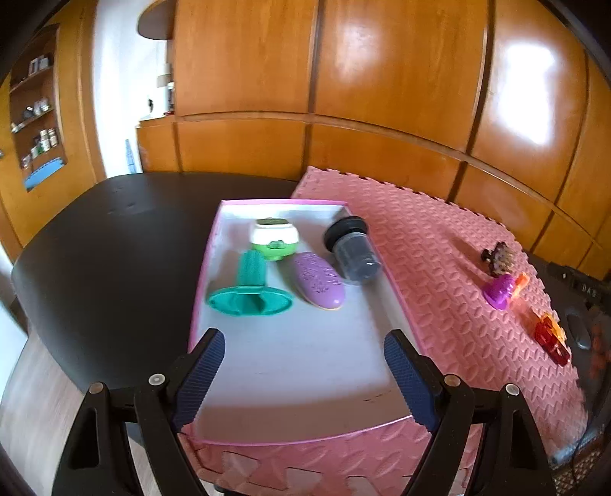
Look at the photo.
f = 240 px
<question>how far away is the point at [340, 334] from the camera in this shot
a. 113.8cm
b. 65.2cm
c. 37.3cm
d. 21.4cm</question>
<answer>d</answer>
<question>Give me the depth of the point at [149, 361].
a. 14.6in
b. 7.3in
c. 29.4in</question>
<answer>b</answer>
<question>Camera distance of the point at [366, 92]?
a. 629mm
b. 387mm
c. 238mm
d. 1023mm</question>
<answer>b</answer>
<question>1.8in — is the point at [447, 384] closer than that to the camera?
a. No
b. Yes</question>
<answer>a</answer>
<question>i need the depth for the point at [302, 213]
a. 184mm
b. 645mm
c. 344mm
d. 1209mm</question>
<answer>c</answer>
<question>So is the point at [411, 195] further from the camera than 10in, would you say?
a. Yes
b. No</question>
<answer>a</answer>
